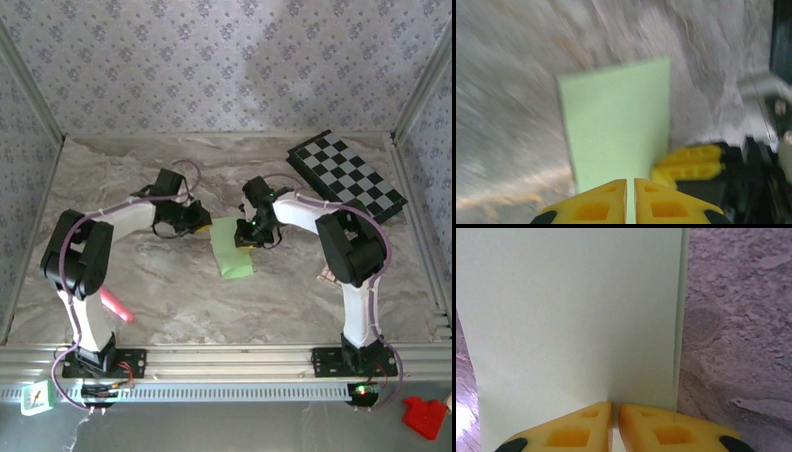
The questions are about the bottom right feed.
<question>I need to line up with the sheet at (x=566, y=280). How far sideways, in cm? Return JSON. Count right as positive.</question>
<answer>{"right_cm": -1.9}</answer>
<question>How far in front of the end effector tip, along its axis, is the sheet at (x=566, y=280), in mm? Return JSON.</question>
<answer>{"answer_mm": 8}</answer>
